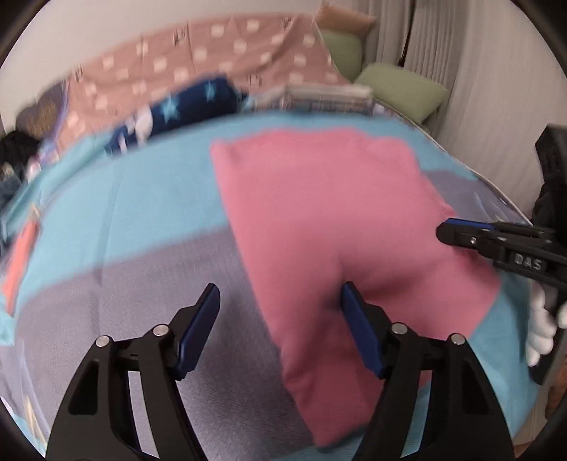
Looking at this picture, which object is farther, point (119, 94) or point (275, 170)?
point (119, 94)

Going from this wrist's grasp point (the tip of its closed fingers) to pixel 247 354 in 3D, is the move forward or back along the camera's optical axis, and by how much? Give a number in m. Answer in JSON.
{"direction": "back", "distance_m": 0.021}

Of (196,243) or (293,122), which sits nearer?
(196,243)

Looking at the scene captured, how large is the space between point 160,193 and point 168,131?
272 millimetres

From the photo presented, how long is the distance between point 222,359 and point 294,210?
10.7 cm

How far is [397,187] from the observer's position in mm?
178

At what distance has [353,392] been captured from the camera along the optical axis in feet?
0.29

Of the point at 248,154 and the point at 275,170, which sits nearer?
the point at 275,170

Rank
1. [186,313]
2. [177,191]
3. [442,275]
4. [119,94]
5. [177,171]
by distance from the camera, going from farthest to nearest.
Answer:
[119,94] → [177,171] → [177,191] → [442,275] → [186,313]

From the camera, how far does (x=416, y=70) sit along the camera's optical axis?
33.09 inches

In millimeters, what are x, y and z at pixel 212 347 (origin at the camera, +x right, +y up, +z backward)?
(-40, -69, -111)

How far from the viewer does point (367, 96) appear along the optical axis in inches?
15.82

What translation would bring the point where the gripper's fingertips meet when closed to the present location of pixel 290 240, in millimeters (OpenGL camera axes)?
(6, 29, -1)

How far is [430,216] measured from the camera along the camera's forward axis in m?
0.15

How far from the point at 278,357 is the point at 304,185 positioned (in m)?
0.13

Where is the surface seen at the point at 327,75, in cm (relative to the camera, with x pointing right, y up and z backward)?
(23.6, 79.0, -89.1)

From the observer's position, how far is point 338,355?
10.2 centimetres

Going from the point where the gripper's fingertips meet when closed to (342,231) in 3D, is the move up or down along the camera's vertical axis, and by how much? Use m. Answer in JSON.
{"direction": "up", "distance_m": 0.034}

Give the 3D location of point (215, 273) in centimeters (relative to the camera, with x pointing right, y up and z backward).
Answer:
(-4.5, -3.0, -14.5)

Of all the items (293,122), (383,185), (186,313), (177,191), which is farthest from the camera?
(293,122)

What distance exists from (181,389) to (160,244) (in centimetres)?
11.2

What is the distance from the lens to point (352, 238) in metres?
0.14

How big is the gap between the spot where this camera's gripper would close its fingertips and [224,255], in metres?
0.05

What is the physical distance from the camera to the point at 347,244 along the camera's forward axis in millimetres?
134

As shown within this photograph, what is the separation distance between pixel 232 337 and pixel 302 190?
11.6 centimetres

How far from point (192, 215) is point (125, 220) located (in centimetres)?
7.6

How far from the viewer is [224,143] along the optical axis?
0.23 m
